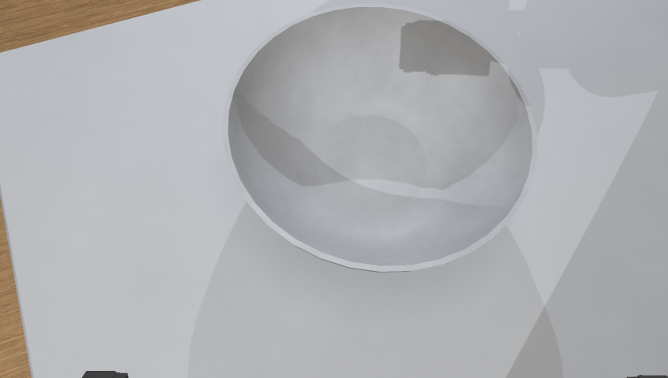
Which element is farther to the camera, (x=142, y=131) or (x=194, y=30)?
(x=194, y=30)

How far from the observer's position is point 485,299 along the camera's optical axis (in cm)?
31.7

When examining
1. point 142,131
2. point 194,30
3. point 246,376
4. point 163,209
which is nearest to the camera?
point 246,376

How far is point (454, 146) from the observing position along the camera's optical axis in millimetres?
351

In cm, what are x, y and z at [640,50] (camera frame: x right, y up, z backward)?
(23.6, 10.7, -40.9)

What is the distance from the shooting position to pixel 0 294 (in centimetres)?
103.0

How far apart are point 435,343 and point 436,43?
192mm

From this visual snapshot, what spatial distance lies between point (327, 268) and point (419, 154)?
9.9 centimetres

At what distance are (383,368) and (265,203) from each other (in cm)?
11.4

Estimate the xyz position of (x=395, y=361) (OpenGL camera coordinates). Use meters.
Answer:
(0.035, -0.097, -0.298)

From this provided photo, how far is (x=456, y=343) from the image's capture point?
0.998 ft

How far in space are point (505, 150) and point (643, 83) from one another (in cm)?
15.4

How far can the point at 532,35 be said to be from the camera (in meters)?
0.410

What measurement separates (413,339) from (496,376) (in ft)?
0.163

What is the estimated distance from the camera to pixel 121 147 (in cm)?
35.0

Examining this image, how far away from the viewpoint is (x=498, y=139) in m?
0.332

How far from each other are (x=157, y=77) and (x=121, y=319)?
0.170 metres

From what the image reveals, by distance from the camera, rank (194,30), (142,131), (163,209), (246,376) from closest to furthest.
(246,376) → (163,209) → (142,131) → (194,30)

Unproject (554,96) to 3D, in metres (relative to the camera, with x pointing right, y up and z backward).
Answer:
(0.160, 0.067, -0.386)

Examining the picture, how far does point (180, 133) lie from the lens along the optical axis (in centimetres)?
35.7

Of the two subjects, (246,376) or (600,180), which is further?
(600,180)

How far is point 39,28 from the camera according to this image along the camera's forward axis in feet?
4.339

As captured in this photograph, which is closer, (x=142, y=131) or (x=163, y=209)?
(x=163, y=209)
